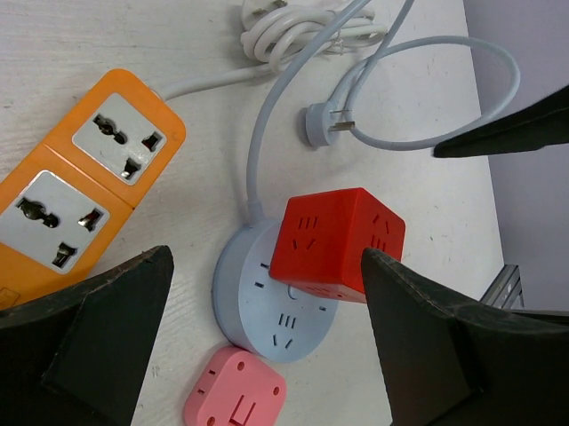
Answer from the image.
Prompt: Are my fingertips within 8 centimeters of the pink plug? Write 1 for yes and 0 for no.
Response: 0

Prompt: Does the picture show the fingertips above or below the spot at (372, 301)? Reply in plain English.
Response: In the picture, the fingertips are above the spot at (372, 301).

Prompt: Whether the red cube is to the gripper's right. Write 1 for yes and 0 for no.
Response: 1

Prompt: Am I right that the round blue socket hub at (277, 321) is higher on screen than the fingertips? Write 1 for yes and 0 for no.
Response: 0.

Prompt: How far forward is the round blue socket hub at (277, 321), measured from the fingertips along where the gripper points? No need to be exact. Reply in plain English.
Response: Approximately 1 centimeter.

